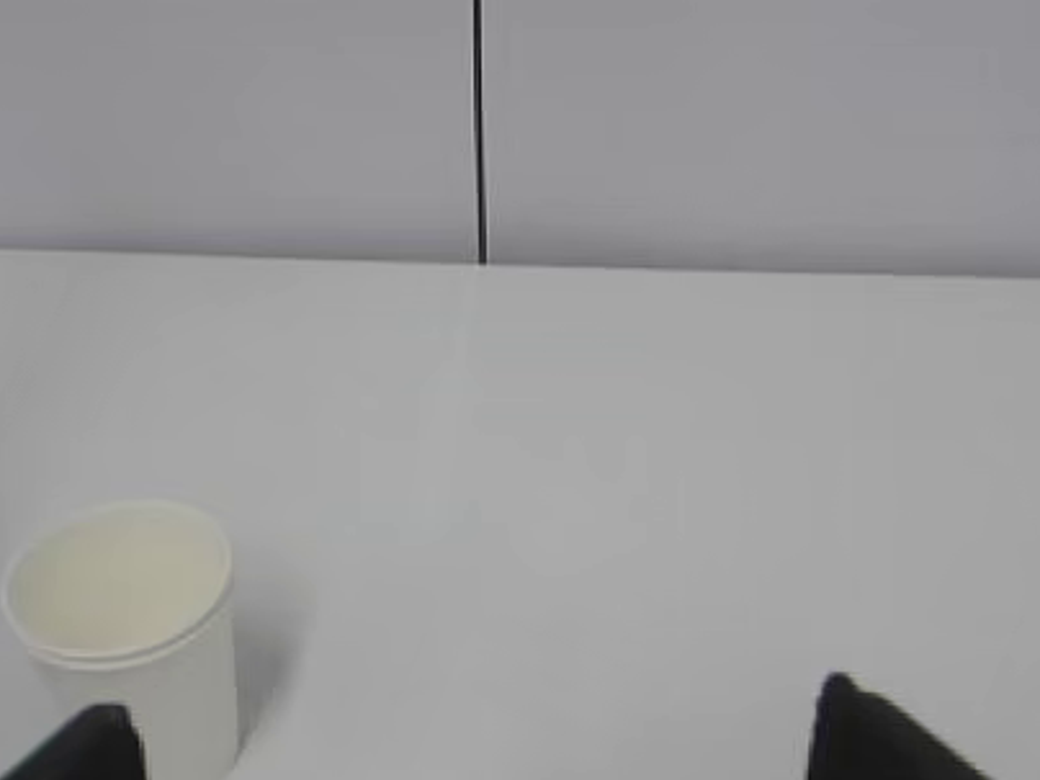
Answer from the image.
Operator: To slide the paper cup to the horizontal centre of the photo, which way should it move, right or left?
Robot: right
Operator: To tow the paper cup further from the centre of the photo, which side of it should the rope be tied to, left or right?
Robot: left
